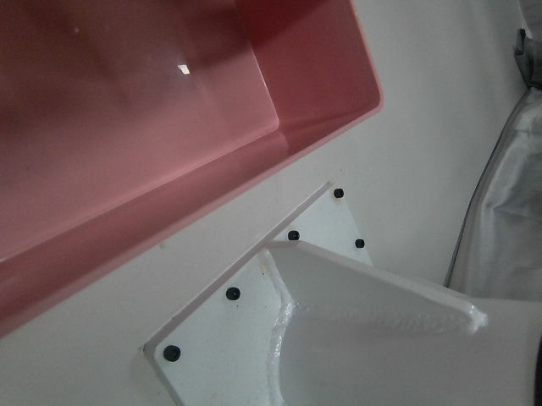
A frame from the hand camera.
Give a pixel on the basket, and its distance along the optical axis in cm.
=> (x=168, y=127), 28.3 cm
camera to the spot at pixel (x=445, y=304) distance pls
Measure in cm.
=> I'd say 23.6 cm.
